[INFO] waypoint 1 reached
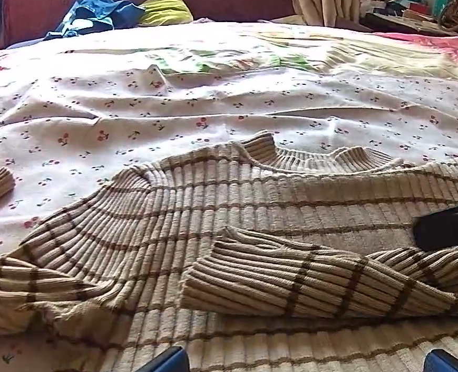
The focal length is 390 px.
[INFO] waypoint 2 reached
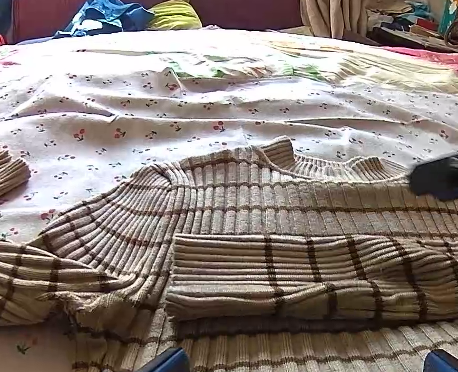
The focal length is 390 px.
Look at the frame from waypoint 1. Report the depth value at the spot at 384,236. It's about 26.7 cm away.
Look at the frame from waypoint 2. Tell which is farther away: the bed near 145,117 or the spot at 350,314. The bed near 145,117 is further away.
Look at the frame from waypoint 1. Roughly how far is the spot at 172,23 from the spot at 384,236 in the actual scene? My estimate is 179.1 cm.
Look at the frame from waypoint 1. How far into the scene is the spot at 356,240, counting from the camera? The depth is 26.6 cm.
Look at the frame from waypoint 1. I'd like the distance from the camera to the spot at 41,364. Its depth is about 18.6 cm.
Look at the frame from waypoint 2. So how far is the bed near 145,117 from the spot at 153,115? I'd say 3.2 cm.
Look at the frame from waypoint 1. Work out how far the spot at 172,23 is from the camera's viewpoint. Roughly 180.1 cm.
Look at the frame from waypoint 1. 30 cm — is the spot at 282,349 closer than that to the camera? yes
